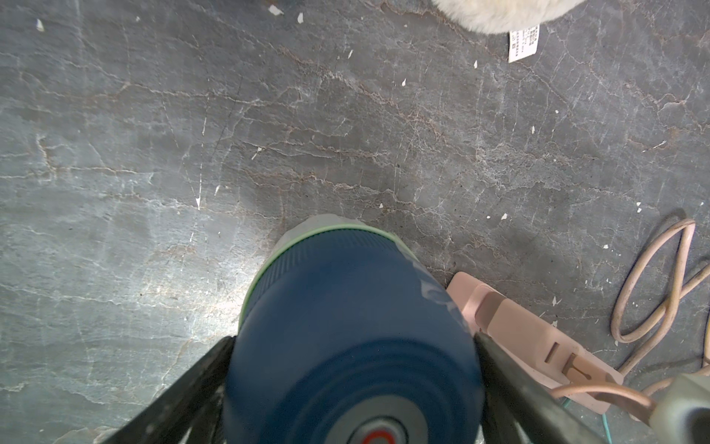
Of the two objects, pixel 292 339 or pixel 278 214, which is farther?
pixel 278 214

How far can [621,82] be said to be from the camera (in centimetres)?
21.5

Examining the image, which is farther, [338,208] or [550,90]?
[550,90]

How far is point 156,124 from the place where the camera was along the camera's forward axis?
133 millimetres

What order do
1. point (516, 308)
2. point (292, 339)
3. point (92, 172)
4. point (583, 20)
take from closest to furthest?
1. point (292, 339)
2. point (92, 172)
3. point (516, 308)
4. point (583, 20)

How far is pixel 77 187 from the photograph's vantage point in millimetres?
130

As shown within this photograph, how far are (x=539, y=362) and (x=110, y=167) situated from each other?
0.257 m

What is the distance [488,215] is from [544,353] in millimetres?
97

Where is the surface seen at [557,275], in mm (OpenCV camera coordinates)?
(194, 47, 241)

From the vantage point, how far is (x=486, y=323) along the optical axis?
17.7 centimetres

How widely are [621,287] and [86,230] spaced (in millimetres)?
460

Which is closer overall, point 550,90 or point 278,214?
point 278,214

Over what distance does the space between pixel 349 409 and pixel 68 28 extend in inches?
7.76

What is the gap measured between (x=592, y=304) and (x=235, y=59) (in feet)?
1.243

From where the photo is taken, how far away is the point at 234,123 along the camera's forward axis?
0.143 meters

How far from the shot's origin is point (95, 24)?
118 mm

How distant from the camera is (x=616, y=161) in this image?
233 mm

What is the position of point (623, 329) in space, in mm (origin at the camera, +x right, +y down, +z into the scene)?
(306, 114, 289)

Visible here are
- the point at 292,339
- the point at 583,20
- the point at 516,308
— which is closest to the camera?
the point at 292,339

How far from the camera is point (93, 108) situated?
4.93 inches

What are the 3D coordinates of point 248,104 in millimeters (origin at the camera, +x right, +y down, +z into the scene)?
(-62, -64, 143)

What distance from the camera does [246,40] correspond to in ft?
0.446

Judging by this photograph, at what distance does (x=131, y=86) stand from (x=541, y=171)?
0.289 meters
